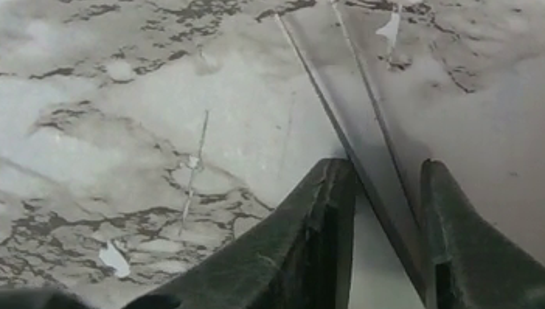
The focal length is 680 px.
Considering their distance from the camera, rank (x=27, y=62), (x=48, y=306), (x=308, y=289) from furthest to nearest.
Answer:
(x=27, y=62) → (x=308, y=289) → (x=48, y=306)

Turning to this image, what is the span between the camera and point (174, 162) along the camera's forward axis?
161mm

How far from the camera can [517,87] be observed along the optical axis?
0.457 ft

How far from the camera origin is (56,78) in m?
0.159

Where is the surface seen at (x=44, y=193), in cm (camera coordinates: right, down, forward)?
(-5.1, 0.8, 17.0)

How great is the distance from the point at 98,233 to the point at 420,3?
0.092m

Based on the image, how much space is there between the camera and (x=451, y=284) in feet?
0.270

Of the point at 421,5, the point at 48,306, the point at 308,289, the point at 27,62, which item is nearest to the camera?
the point at 48,306

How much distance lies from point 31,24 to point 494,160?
105 mm

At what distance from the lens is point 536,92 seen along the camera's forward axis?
0.456 ft

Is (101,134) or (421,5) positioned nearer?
(421,5)

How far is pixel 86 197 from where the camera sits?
168 mm

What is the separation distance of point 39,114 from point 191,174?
3.6cm

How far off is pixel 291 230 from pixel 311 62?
0.054 meters

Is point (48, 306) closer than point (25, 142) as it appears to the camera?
Yes

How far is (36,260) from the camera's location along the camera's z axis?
176mm

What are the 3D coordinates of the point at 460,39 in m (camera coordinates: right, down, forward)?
(0.040, -0.024, 0.138)

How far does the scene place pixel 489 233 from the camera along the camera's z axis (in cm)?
9.6

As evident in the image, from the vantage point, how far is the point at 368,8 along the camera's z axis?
0.458 ft

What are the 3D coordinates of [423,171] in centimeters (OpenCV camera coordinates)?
(3.2, 0.4, 13.9)

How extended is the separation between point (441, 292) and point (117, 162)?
4.07 inches

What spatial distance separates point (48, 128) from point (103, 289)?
1.64 inches

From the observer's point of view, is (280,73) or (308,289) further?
(280,73)
